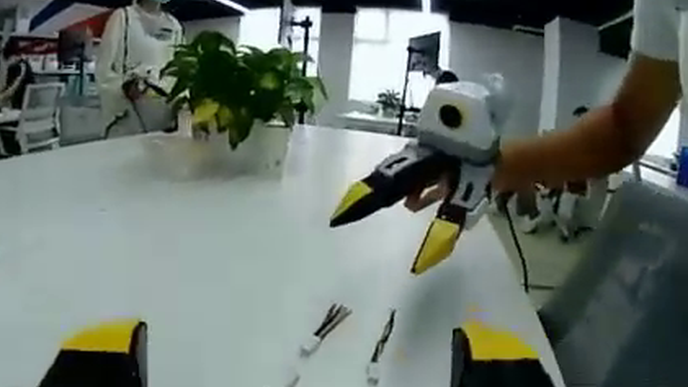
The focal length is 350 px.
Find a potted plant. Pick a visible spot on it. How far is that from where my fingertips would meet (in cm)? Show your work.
Where the fingertips would meet: pixel (296, 303), depth ≈ 12.4 cm
Potted plant: pixel (241, 97), depth ≈ 70.2 cm
Ahead = object depth - fingertip depth = 70.2 - 12.4 = 57.8 cm
Right of the fingertips ≈ -12.8 cm
Down from the fingertips ≈ -20.5 cm
Total distance = √(ahead² + right² + down²) = √(57.8² + (-12.8)² + (-20.5)²) = 62.6 cm
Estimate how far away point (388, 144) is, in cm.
148.8
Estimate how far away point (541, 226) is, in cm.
284.5
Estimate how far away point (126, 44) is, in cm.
129.9
